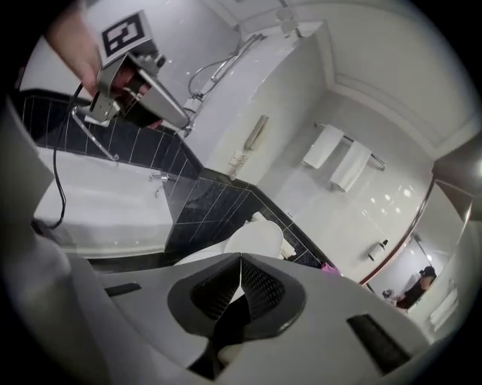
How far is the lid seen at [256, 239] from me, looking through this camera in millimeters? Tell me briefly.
It's 762 mm away.
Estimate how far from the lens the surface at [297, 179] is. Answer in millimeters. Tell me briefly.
Estimated at 835 mm.
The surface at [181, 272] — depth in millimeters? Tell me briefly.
Its depth is about 62 mm.
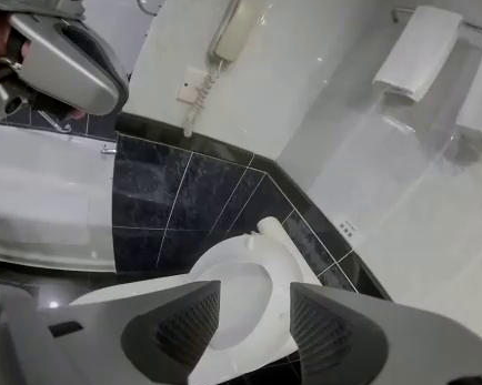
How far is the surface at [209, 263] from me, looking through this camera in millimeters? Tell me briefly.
That's 519 mm.
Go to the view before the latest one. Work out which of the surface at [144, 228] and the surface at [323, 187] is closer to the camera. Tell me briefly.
the surface at [144, 228]
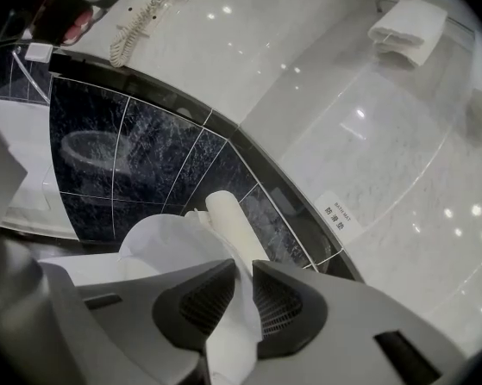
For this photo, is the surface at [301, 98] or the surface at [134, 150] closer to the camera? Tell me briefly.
the surface at [301, 98]
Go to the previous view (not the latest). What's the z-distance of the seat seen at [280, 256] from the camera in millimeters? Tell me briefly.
Approximately 375 mm.
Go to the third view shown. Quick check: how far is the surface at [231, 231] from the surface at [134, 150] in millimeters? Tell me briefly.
I'd say 383 mm.
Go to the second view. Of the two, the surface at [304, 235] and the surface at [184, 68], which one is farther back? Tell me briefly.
That would be the surface at [304, 235].
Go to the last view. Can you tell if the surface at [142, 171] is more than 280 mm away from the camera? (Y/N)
Y
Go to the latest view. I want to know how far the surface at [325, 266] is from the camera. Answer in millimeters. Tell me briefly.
Roughly 207 mm from the viewpoint.
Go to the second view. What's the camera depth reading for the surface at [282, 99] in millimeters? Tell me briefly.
I'd say 525 mm.
